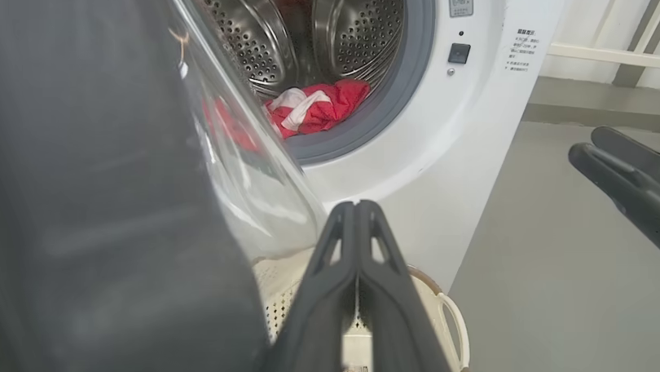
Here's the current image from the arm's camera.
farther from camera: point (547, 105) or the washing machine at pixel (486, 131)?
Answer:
point (547, 105)
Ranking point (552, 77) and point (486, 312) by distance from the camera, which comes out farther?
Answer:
point (552, 77)
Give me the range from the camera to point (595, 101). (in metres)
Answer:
about 1.41m
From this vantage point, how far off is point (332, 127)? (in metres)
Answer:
about 0.53m
